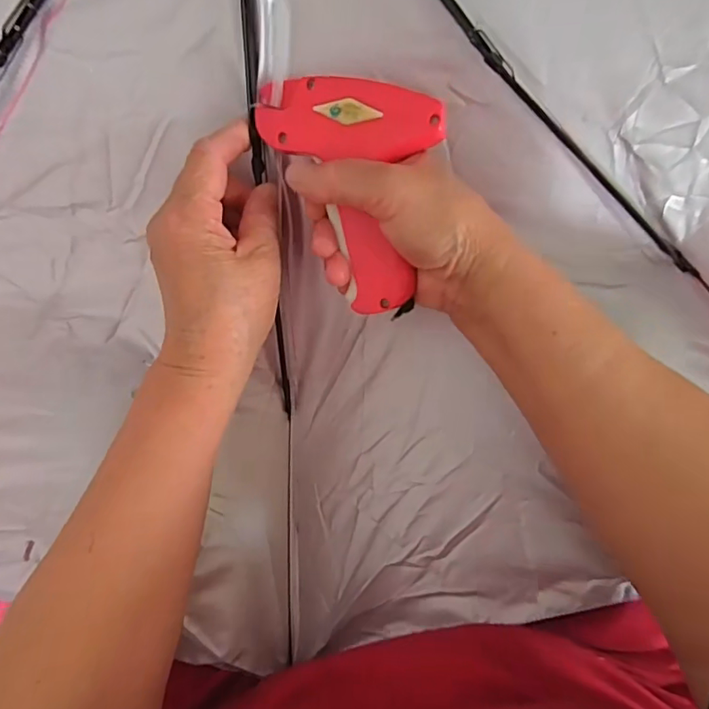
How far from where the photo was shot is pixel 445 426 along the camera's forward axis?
0.331 meters

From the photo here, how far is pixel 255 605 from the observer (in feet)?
1.107

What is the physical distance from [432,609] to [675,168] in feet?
0.968

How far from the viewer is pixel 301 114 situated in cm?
27.0

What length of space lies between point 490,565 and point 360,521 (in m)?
0.086

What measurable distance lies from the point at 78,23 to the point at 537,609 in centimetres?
41.5

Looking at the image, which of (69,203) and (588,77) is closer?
(588,77)

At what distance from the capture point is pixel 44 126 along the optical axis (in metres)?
0.290

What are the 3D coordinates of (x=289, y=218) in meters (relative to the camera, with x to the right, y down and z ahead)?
(-0.041, -0.086, 0.321)

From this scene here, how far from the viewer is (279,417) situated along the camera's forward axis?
36.5 cm

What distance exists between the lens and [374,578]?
329mm

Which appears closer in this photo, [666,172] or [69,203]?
[666,172]

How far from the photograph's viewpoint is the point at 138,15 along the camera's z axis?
0.265 m

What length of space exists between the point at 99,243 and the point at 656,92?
332mm

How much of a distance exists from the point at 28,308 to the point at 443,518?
299 millimetres

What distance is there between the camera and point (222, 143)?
0.267 m

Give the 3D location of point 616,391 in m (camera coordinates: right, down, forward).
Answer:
(0.119, 0.017, 0.230)

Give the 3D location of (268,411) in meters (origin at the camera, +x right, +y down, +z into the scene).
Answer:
(-0.061, 0.041, 0.361)

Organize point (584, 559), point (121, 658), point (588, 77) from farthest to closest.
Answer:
point (584, 559)
point (588, 77)
point (121, 658)

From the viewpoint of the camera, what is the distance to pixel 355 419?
0.349m

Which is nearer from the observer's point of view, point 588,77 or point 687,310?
point 588,77

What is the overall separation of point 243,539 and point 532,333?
23.1 centimetres

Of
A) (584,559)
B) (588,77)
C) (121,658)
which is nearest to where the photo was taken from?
(121,658)
